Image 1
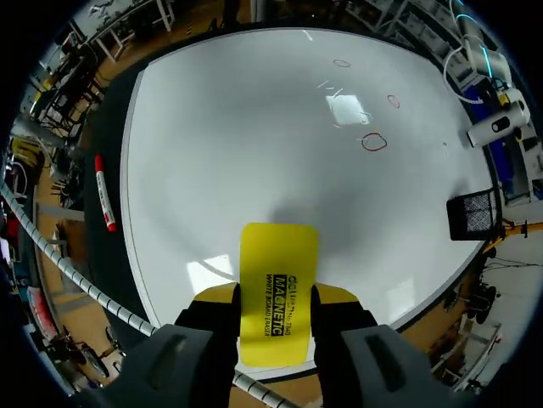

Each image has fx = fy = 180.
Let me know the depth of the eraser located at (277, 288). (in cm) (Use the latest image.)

9.6

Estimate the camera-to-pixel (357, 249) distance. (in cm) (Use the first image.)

18.5

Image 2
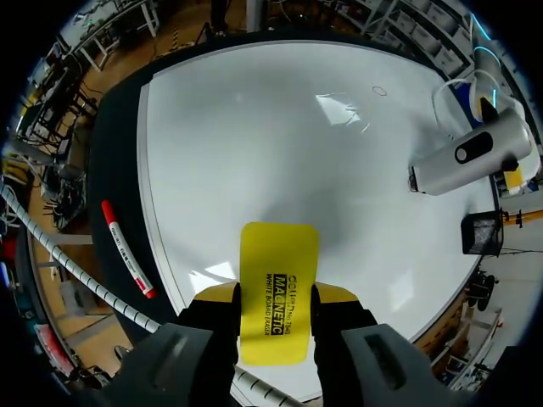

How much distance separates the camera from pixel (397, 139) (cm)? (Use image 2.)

21.0

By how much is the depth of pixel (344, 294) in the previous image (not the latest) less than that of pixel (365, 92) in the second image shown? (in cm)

13.3

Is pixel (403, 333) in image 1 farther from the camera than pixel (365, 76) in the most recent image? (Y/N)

N

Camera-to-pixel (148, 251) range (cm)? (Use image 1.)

17.4

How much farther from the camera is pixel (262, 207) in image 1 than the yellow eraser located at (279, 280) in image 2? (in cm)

9.0

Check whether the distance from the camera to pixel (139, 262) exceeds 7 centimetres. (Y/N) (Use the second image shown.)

Y

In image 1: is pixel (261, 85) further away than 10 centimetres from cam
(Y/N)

Y

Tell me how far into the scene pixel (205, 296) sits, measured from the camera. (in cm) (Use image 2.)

8.0

